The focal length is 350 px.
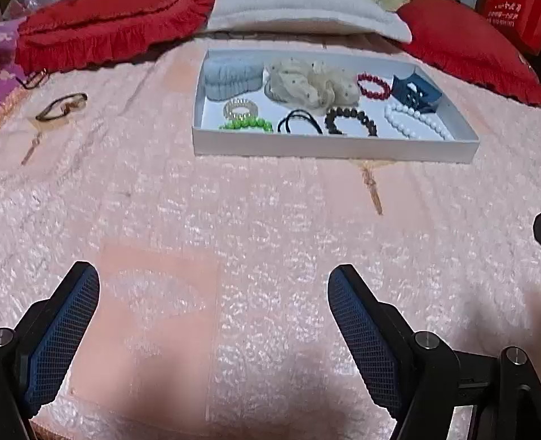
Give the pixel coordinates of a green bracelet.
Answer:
[245, 123]

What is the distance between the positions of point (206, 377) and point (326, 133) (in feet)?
0.94

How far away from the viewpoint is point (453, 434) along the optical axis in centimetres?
18.6

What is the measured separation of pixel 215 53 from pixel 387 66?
0.28m

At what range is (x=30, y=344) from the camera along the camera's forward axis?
6.4 centimetres

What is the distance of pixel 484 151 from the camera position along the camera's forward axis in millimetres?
399

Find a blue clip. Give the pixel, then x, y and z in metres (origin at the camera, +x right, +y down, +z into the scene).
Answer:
[415,92], at (0.208, -0.169, 0.434)

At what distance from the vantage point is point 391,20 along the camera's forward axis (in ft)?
1.76

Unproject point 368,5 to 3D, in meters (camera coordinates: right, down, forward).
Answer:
(0.195, -0.380, 0.531)

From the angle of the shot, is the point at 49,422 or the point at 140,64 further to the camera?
the point at 140,64

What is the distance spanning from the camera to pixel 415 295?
0.851 feet

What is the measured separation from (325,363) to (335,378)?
0.01 meters

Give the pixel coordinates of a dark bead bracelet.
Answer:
[350, 121]

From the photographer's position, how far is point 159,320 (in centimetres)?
22.8

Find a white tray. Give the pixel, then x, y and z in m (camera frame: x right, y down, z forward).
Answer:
(331, 146), at (0.063, -0.073, 0.348)

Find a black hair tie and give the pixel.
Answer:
(299, 123)

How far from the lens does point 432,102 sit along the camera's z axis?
42.9 cm

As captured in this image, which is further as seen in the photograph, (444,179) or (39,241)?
(444,179)

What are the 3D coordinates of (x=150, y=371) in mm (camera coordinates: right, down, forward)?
(-74, 101, 203)

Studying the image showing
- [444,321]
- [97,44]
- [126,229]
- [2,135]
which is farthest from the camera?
[97,44]

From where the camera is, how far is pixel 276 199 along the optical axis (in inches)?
12.37

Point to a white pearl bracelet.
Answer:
(415,121)

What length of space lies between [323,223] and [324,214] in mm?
12
